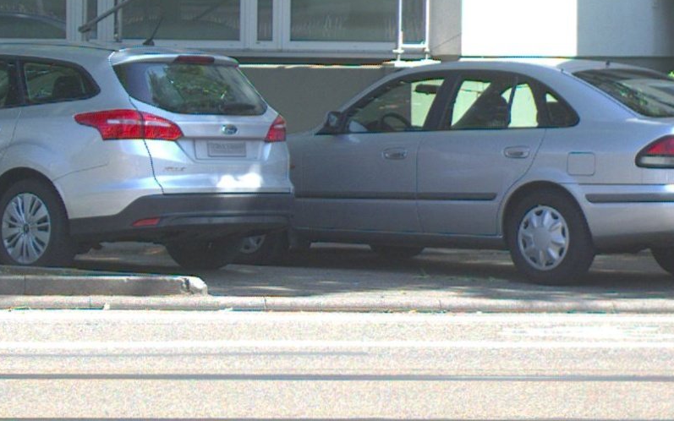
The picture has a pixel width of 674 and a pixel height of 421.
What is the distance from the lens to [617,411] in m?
11.8

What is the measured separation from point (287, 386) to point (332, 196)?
694 cm

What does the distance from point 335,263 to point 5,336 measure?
20.1 ft

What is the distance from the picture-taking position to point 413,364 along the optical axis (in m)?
13.5

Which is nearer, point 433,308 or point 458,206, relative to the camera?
point 433,308

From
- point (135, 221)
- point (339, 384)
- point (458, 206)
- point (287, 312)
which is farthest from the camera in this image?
point (458, 206)

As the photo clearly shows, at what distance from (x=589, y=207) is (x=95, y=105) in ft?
10.3

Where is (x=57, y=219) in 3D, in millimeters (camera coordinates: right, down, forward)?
(-1739, 54, 18025)

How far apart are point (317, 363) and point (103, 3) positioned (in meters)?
14.7

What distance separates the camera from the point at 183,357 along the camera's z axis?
13867mm

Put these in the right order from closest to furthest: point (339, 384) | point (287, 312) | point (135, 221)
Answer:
point (339, 384)
point (287, 312)
point (135, 221)

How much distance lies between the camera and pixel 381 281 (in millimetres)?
18624

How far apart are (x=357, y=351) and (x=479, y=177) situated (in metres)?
4.88

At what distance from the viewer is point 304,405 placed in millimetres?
11897

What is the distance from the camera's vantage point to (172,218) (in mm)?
17600

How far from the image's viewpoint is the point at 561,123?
1964 cm

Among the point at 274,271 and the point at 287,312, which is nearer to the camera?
the point at 287,312

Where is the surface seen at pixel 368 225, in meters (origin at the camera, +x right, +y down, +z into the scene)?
(0.21, 0.10, 19.42)

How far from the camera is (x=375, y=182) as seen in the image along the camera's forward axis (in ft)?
63.5

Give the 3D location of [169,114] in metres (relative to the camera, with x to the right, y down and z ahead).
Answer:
(-1.02, -0.58, 17.68)

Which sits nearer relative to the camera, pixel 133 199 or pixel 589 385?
pixel 589 385

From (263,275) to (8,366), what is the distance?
226 inches

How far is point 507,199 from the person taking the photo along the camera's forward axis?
732 inches
